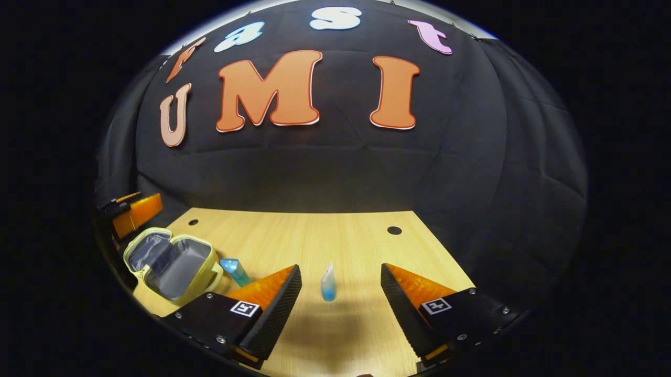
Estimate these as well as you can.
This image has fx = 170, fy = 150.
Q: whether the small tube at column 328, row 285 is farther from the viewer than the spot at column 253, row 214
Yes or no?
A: no
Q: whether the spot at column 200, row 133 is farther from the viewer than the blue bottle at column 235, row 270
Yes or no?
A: yes
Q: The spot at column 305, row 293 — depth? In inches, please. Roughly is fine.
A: 13 inches
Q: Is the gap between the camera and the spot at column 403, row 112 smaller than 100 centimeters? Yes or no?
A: yes
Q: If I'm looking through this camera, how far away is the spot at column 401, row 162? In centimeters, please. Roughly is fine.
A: 58 centimeters
